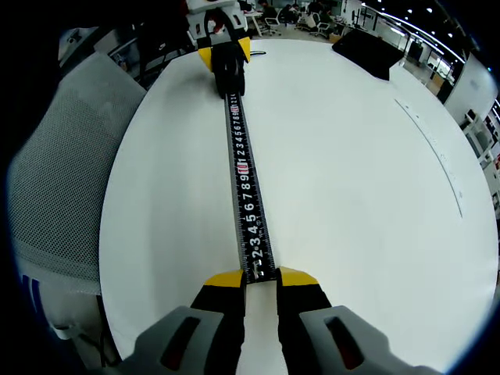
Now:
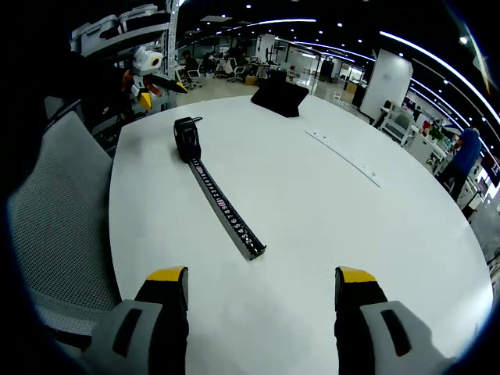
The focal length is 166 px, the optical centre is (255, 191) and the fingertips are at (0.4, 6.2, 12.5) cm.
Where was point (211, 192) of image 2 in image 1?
[235, 146]
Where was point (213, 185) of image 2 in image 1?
[244, 136]
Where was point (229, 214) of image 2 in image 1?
[247, 191]
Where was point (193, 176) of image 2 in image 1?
[223, 118]
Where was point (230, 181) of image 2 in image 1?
[275, 134]
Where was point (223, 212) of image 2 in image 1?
[238, 184]
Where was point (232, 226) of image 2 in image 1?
[240, 207]
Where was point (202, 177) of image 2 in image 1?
[233, 121]
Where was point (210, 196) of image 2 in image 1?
[232, 152]
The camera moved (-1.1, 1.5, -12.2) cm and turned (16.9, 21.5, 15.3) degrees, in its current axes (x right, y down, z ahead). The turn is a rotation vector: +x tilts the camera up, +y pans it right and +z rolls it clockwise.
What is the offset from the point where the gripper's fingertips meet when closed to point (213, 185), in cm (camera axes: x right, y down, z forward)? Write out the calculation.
Match in image 1: (244, 136)
Lens distortion: small
With the camera's turn undone = (244, 136) rotated by (-16.9, -21.5, -15.3) degrees = (170, 198)
Disparity in x = 170 - 213 = -43 px
Pixels from centre = 170 - 255 = -85 px
Depth = (focal length * move right - pixels from centre * move ahead) / disparity = (166 * (-1.1) - (-85) * (-12.2)) / (-43) = (-182.6 - 1037) / (-43) = -1219.6 / (-43) = 28.4 cm
Right of the camera ~ -7.4 cm
Down from the camera ~ -1.0 cm
From the fingertips = (right, down, depth) - fingertips = (-7.4, -1.0, 28.4) - (0.4, 6.2, 12.5) = (-7.8, -7.2, 15.9) cm
Would closing now pinch that exact spot? no
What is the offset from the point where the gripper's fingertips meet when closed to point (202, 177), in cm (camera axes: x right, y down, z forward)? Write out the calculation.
Match in image 1: (233, 121)
Lens distortion: small
With the camera's turn undone = (233, 121) rotated by (-16.9, -21.5, -15.3) degrees = (154, 185)
Disparity in x = 154 - 202 = -48 px
Pixels from centre = 154 - 255 = -101 px
Depth = (focal length * move right - pixels from centre * move ahead) / disparity = (166 * (-1.1) - (-101) * (-12.2)) / (-48) = (-182.6 - 1232.2) / (-48) = -1414.8 / (-48) = 29.5 cm
Right of the camera ~ -9.8 cm
Down from the camera ~ -2.5 cm
From the fingertips = (right, down, depth) - fingertips = (-9.8, -2.5, 29.5) - (0.4, 6.2, 12.5) = (-10.2, -8.7, 17.0) cm
Would closing now pinch that exact spot? no
